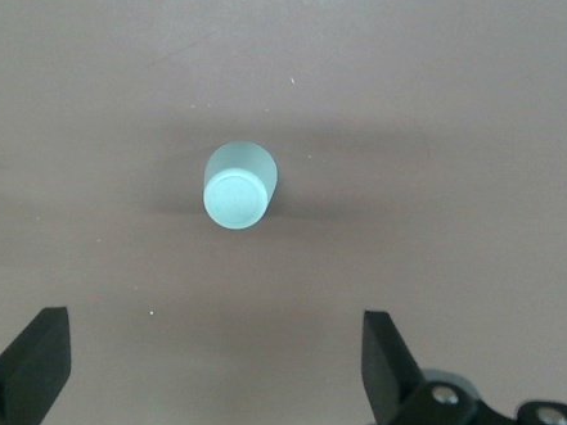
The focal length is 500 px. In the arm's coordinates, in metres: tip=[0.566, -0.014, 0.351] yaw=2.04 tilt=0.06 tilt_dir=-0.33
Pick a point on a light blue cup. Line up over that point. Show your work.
Light blue cup: at (241, 171)
Where the gripper would land: (253, 150)
Gap right in the image ~ -0.009 m
Gap up in the image ~ -0.009 m
Image right, in the arm's axes = (cos(yaw), sin(yaw)) = (cos(2.04), sin(2.04)) = (-0.452, 0.892)
Image up, in the arm's axes = (-sin(yaw), cos(yaw)) = (-0.892, -0.452)
Move = gap right * image right + gap up * image up = -0.009 * (-0.452, 0.892) + (-0.009) * (-0.892, -0.452) = (0.012, -0.004) m
Goal = tip + move = (0.566, -0.014) + (0.012, -0.004) = (0.578, -0.018) m
Distance to move = sqrt(0.012**2 + (-0.004)**2) = 0.013 m
Lined up already (within 0.02 m)? 0.013 < 0.02, so yes
